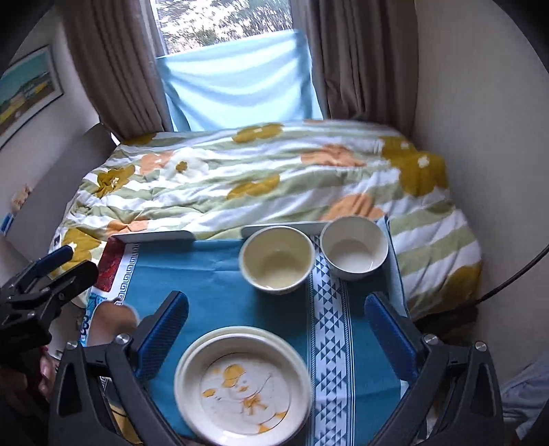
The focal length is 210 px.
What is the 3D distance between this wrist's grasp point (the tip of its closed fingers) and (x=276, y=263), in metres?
0.238

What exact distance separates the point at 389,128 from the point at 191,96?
132.5cm

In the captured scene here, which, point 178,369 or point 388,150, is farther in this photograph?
point 388,150

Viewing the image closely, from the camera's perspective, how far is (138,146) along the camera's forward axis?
113.0 cm

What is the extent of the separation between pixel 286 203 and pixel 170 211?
1.614 ft

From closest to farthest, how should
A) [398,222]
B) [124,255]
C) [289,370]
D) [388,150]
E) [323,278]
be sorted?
1. [289,370]
2. [323,278]
3. [124,255]
4. [398,222]
5. [388,150]

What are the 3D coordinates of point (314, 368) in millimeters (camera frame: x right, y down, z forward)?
(58, 198, 260)

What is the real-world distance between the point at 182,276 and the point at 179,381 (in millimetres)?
213

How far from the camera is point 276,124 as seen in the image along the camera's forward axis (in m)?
1.073

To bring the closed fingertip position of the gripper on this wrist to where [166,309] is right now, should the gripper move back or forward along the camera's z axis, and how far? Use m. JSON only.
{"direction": "back", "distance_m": 0.036}

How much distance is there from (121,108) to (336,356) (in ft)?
5.727

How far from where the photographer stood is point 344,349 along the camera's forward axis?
271mm

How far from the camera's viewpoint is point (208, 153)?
962mm

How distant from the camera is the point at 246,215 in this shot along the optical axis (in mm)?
676

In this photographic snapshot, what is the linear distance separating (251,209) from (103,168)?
1.071m

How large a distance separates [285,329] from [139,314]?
29.6 centimetres

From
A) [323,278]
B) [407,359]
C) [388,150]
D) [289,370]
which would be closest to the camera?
[407,359]

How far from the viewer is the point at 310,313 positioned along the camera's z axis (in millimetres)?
318

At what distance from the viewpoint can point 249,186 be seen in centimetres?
81.4

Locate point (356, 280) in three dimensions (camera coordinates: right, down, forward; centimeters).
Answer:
(14.0, 8.0, 33.7)

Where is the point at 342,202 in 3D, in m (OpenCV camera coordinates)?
(0.230, -0.107, 0.693)

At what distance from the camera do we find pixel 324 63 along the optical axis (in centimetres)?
91.1

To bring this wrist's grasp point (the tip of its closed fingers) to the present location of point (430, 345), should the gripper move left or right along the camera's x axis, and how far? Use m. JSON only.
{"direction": "right", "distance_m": 0.063}

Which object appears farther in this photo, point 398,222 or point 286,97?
point 286,97

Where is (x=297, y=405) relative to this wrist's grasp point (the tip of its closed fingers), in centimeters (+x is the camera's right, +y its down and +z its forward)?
(2.8, 18.7, 7.6)

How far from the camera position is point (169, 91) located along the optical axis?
1.101 meters

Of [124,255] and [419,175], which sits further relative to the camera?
[419,175]
